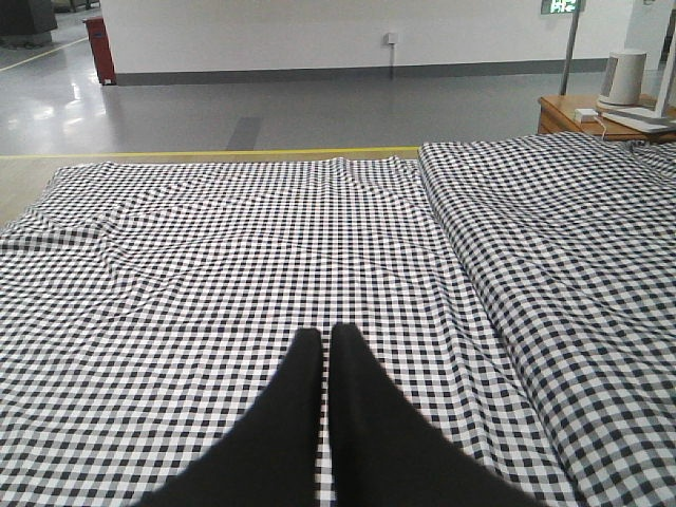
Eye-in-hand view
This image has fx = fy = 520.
What's the additional depth of point (51, 251) compared with point (671, 444), in cm? Use a full sentence.
The depth of point (51, 251) exceeds that of point (671, 444) by 54.8cm.
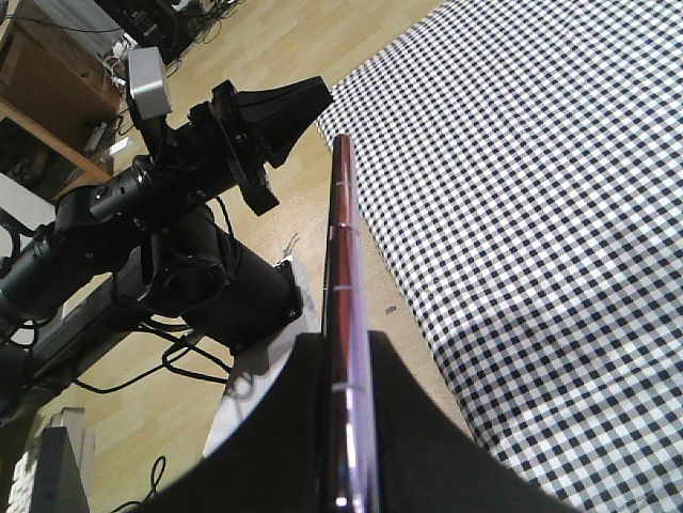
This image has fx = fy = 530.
What's the additional depth of point (81, 136) compared with the bed at (534, 214), in cm? Use a full sentence.
The depth of point (81, 136) exceeds that of the bed at (534, 214) by 261.0cm.
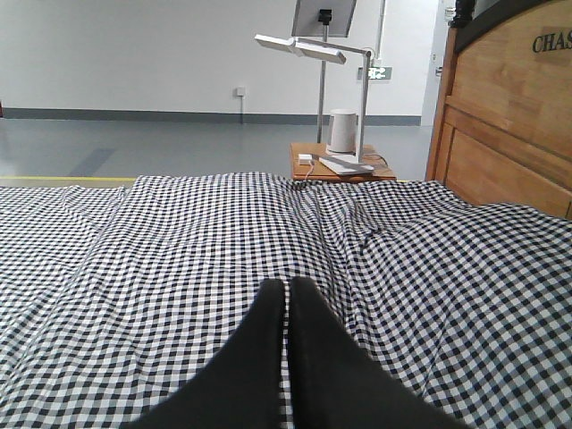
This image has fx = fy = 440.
What's the additional depth of the white cylinder at (341, 130) compared with the white desk lamp at (308, 46), in cm? Use a full sentence.
The depth of the white cylinder at (341, 130) exceeds that of the white desk lamp at (308, 46) by 44.3cm.
